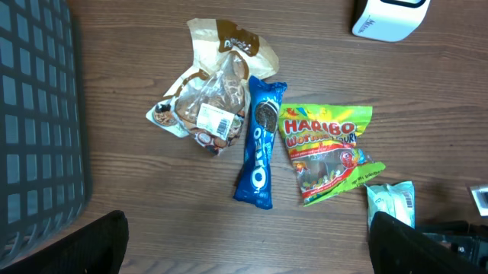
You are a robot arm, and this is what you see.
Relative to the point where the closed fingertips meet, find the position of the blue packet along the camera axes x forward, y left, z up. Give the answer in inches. (10.3, -0.5, -1.7)
